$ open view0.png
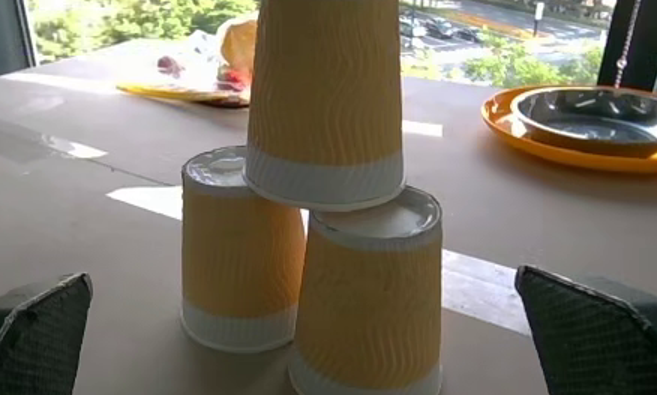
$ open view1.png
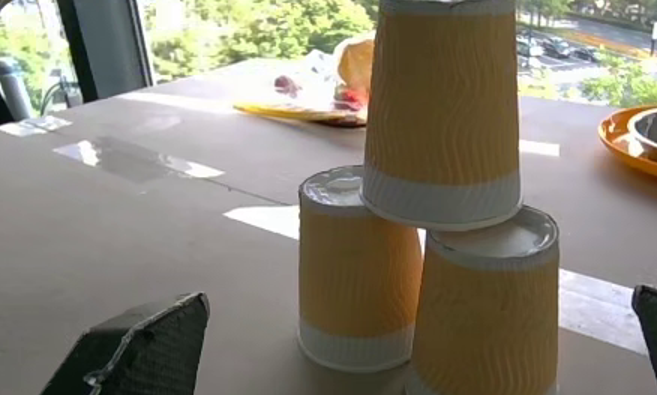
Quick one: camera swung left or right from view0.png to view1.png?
left
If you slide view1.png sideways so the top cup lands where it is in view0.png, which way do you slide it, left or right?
left
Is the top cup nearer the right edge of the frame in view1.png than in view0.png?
yes
